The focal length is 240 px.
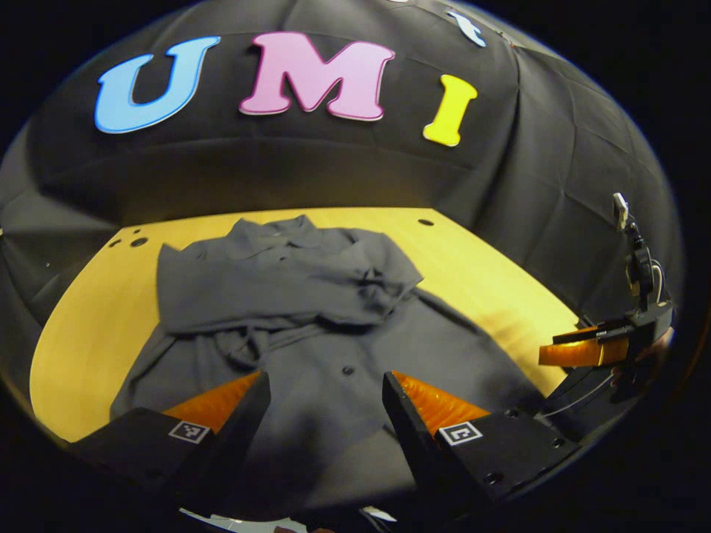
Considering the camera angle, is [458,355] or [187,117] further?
[187,117]

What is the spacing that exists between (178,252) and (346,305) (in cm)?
29.9

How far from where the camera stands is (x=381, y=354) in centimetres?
25.6

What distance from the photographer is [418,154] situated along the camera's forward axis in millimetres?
638

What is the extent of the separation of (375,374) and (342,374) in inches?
1.45

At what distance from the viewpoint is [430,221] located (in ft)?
2.413

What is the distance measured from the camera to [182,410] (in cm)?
6.9

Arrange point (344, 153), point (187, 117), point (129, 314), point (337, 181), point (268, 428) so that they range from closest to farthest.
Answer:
point (268, 428) → point (129, 314) → point (187, 117) → point (344, 153) → point (337, 181)

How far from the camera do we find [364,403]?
202 millimetres

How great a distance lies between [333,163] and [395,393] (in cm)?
62.5

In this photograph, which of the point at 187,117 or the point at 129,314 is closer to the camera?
the point at 129,314

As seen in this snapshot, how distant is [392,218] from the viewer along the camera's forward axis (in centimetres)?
70.4

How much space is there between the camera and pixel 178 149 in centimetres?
38.4

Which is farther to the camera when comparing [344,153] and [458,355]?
[344,153]

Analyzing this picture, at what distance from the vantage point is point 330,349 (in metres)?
0.260

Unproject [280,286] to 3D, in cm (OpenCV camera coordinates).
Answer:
(-9.8, 2.9, 29.9)

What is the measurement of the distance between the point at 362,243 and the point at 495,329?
338 mm

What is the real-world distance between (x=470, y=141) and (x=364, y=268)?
65.7 centimetres

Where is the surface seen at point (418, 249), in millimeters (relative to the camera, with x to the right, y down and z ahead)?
(153, -48, 562)

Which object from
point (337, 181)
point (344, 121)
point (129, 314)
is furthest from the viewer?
point (337, 181)

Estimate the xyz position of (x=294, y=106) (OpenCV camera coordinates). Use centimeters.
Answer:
(-12.8, -43.1, 42.7)

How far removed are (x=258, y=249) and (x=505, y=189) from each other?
0.792 metres

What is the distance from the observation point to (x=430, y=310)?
0.364 metres
